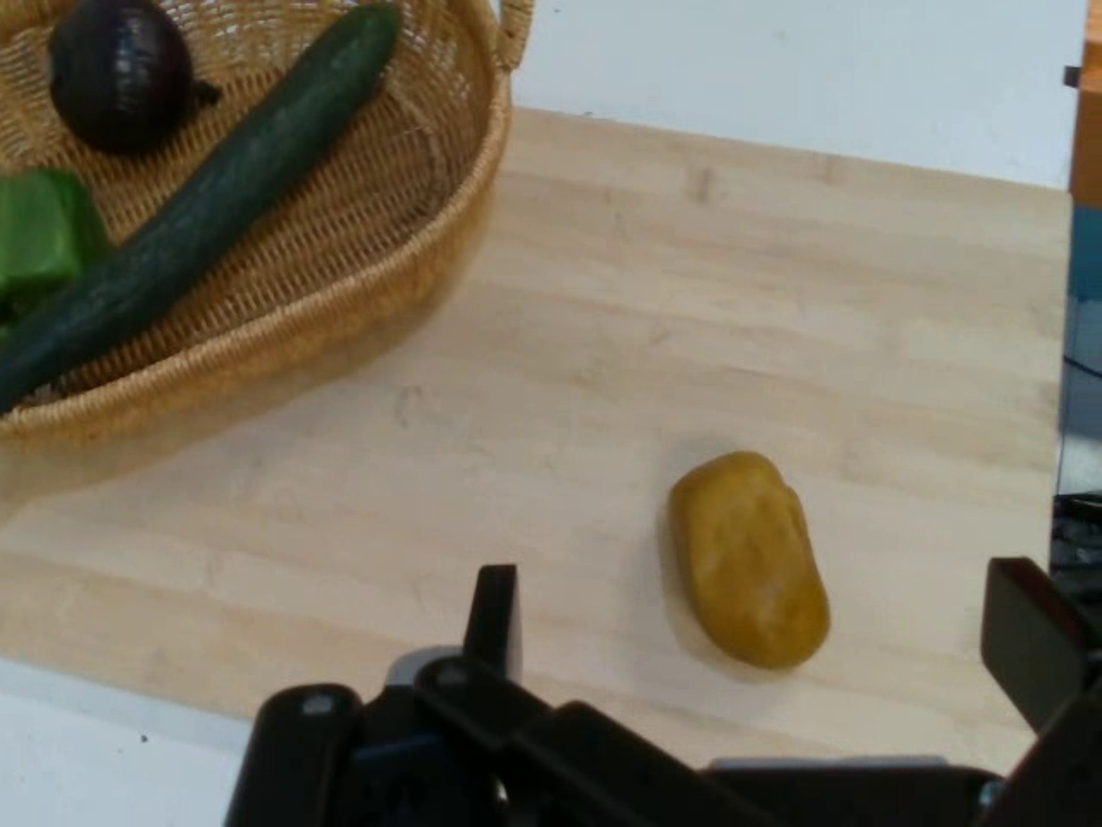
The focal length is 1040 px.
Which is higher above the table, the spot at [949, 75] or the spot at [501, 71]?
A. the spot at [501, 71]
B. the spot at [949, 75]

A. the spot at [501, 71]

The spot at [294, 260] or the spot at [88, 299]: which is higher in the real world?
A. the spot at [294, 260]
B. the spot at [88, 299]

B. the spot at [88, 299]

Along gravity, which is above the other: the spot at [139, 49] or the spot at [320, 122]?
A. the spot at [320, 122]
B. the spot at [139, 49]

B. the spot at [139, 49]

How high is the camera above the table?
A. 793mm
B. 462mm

B. 462mm

